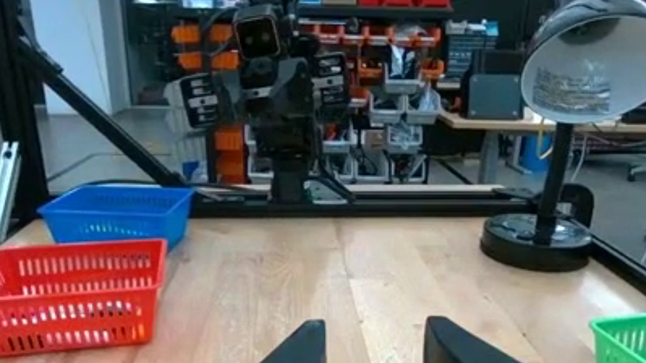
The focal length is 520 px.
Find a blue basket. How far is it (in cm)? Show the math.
Pixel: (120, 216)
Edges: (39, 212), (186, 219)
Size in pixels = sqrt((186 - 39)**2 + (219 - 212)**2) = 147 px
Physical size ~ 16.1 cm
Depth = focal length * physical size / size in pixels = 520 * 16.1 / 147 = 57.0 cm
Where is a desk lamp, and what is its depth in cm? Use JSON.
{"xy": [599, 67], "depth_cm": 50.0}
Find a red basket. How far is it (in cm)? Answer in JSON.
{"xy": [55, 297], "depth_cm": 39.2}
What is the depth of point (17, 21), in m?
0.643
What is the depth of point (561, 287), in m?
0.551
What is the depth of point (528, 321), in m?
0.483
